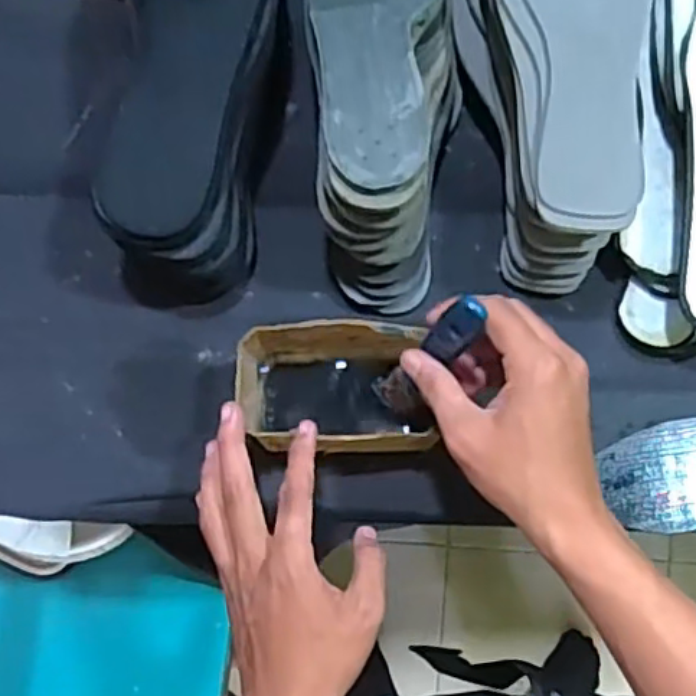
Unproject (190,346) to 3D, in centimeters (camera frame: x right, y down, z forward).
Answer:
(-10.2, 0.5, 59.1)

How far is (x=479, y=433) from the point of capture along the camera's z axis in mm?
422

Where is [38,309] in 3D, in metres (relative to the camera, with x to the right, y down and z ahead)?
(-0.202, -0.018, 0.607)

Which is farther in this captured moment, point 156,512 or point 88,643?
point 88,643

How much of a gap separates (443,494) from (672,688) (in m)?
0.217

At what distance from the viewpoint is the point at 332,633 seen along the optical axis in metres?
0.438

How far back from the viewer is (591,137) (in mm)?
485

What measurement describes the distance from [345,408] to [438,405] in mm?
132

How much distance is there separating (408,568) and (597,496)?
3.190ft

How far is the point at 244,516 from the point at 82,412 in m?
0.168

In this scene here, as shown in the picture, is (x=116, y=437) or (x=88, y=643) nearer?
(x=116, y=437)

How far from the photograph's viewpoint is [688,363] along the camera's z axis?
21.86 inches

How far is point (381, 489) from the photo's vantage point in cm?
54.8

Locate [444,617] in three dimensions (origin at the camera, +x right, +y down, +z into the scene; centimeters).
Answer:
(16.5, 46.5, 132.0)

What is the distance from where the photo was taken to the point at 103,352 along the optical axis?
1.950ft

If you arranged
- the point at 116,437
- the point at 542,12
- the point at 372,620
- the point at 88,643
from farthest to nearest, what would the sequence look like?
the point at 88,643 > the point at 116,437 > the point at 542,12 > the point at 372,620

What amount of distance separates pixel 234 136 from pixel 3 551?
447 mm

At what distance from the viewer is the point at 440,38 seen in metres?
0.582

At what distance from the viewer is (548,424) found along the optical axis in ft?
1.349

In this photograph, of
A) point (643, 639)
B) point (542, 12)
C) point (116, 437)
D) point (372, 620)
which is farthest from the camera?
point (116, 437)

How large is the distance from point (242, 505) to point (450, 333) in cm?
15.5

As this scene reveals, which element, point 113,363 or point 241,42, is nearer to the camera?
point 241,42

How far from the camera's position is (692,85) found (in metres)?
0.525
